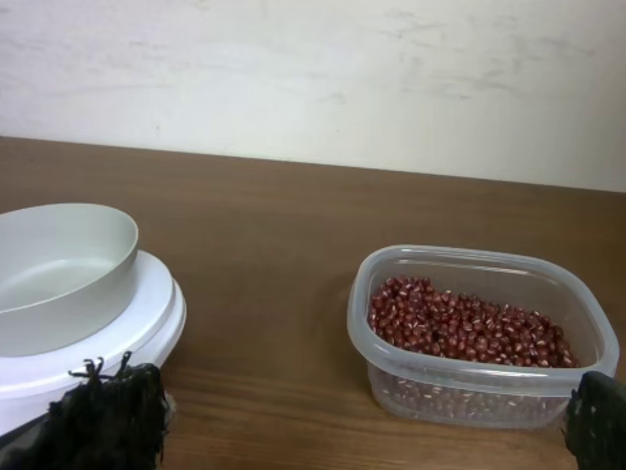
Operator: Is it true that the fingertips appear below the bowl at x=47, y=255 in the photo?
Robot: yes
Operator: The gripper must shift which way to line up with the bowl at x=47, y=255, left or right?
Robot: left
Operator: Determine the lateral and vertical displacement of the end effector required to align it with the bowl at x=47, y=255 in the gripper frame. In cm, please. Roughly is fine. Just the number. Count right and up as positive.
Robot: -24, -7
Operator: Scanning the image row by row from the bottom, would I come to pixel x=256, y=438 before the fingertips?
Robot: yes
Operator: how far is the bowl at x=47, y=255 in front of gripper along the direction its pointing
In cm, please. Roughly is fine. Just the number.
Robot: 20
